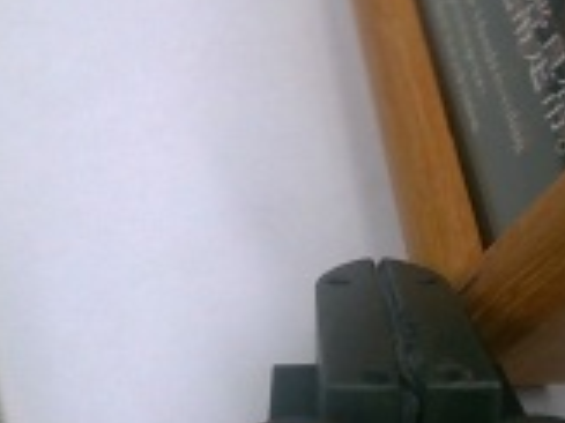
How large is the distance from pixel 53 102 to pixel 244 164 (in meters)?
0.044

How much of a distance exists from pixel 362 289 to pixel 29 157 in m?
0.086

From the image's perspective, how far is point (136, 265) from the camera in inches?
5.50

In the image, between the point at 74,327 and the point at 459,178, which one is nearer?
the point at 459,178

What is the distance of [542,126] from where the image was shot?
0.090 meters

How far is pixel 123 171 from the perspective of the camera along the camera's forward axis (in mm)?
151

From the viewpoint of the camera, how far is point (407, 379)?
0.245 ft

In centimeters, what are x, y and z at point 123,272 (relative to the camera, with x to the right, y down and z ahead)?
(-2.9, 1.1, 13.9)

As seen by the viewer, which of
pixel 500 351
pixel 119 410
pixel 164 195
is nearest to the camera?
pixel 500 351

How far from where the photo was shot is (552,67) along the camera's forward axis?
0.295 ft

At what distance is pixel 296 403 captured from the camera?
0.278 ft

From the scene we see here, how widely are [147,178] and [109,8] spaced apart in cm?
4.8

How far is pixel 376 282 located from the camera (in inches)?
3.86

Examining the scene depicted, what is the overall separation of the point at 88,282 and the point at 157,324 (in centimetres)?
1.6

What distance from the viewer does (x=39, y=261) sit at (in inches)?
5.53

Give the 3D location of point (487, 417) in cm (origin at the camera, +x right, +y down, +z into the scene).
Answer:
(2.0, 2.0, 7.2)

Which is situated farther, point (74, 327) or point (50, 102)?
point (50, 102)

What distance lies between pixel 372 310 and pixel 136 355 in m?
0.056

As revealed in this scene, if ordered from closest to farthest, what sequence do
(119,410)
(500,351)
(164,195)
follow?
(500,351) < (119,410) < (164,195)

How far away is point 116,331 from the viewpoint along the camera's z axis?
0.436 feet

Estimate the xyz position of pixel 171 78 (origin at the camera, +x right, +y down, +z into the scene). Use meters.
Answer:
(-0.023, -0.028, 0.163)

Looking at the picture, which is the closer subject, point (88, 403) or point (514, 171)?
point (514, 171)
